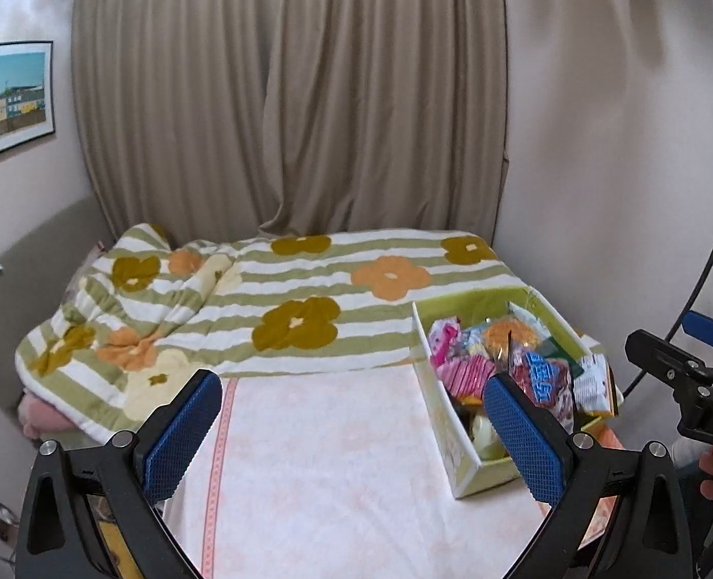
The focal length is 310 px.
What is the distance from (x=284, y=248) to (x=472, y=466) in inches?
46.54

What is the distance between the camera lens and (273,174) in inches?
50.25

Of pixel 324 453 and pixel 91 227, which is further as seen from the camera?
pixel 91 227

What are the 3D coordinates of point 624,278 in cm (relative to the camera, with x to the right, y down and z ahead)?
(84.3, -3.2, 71.6)

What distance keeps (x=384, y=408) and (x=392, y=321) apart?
48.3 cm

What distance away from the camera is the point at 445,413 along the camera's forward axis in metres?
0.366

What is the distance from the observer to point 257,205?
1481 mm

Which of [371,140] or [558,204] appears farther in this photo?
[371,140]

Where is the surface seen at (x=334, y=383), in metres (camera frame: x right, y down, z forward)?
(-0.038, 0.164, 0.528)

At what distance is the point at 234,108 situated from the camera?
3.849 ft

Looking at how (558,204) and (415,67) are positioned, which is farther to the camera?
(415,67)

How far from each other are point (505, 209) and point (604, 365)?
4.119ft

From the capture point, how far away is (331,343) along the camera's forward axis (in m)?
0.871

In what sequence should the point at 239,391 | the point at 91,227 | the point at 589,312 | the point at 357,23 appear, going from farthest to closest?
1. the point at 91,227
2. the point at 357,23
3. the point at 589,312
4. the point at 239,391

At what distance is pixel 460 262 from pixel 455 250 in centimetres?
10.0

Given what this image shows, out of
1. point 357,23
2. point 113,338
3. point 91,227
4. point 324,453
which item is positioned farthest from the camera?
point 91,227

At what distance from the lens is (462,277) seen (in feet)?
3.694

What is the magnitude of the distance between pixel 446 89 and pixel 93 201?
1.853 metres

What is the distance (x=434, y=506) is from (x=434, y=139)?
1461 mm

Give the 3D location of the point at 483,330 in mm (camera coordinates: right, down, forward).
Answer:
(203, 66, 470)

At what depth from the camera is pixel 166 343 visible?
83.7cm

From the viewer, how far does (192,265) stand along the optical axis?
3.703 feet

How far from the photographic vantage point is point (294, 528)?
31.1cm
